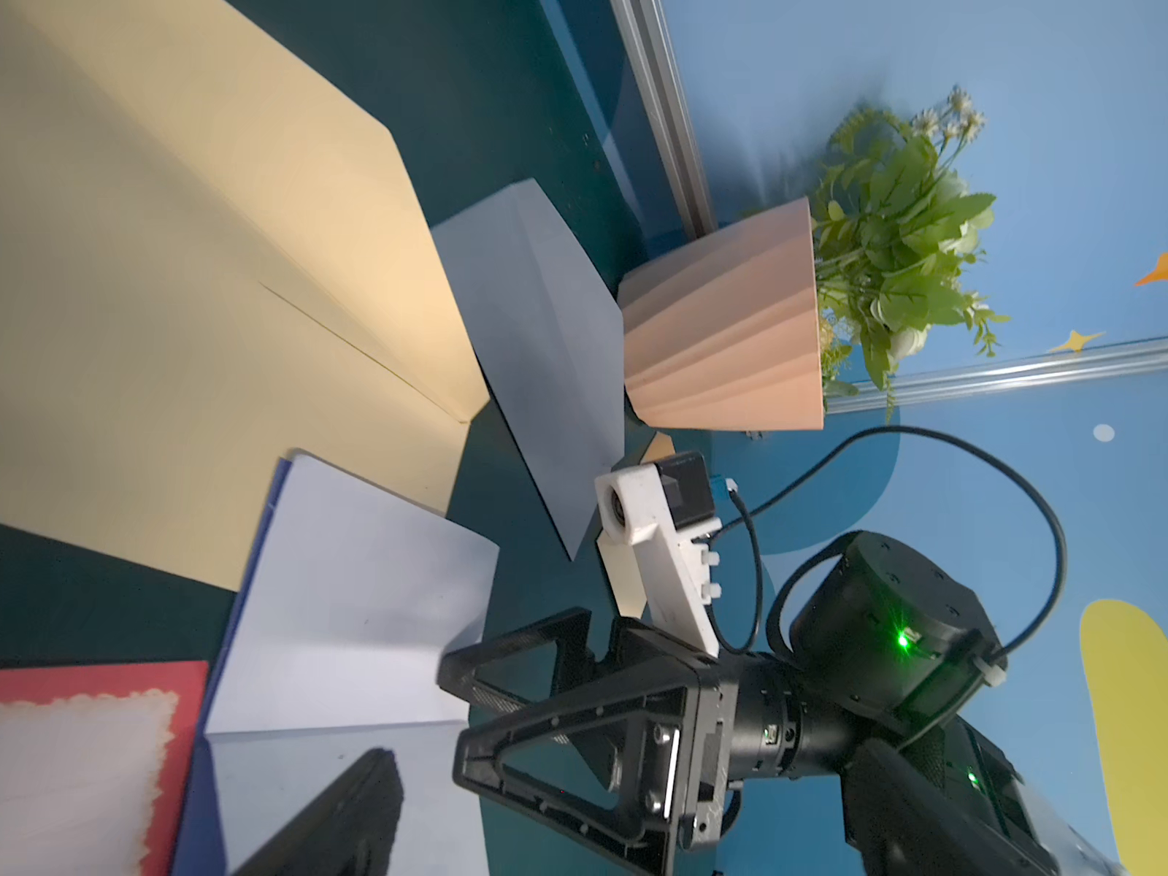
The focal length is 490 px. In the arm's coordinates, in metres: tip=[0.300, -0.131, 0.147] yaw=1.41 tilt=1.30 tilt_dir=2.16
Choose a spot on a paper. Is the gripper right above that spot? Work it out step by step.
Paper: pixel (374, 579)
Spot straight below the gripper: (195, 701)
Gap right in the image ≈ 0.055 m
Gap up in the image ≈ 0.034 m
Image right, in the arm's axes = (cos(yaw), sin(yaw)) = (cos(1.41), sin(1.41)) = (0.160, 0.987)
Image up, in the arm's axes = (-sin(yaw), cos(yaw)) = (-0.987, 0.160)
Move = gap right × image right + gap up × image up = 0.055 × (0.160, 0.987) + 0.034 × (-0.987, 0.160) = (-0.025, 0.060) m
Target = tip + move = (0.300, -0.131) + (-0.025, 0.060) = (0.275, -0.071) m
Distance to move = √((-0.025)² + 0.060²) = 0.065 m
Lined up (within 0.02 m)? 0.065 ≥ 0.02, so no
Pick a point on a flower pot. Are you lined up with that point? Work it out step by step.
Flower pot: pixel (719, 305)
Spot straight below the gripper: (195, 701)
Gap right in the image ≈ 0.259 m
Gap up in the image ≈ 0.243 m
Image right, in the arm's axes = (cos(yaw), sin(yaw)) = (cos(1.41), sin(1.41)) = (0.160, 0.987)
Image up, in the arm's axes = (-sin(yaw), cos(yaw)) = (-0.987, 0.160)
Move = gap right × image right + gap up × image up = 0.259 × (0.160, 0.987) + 0.243 × (-0.987, 0.160) = (-0.198, 0.295) m
Target = tip + move = (0.300, -0.131) + (-0.198, 0.295) = (0.102, 0.164) m
Distance to move = √((-0.198)² + 0.295²) = 0.355 m
Lined up (within 0.02 m)? 0.355 ≥ 0.02, so no
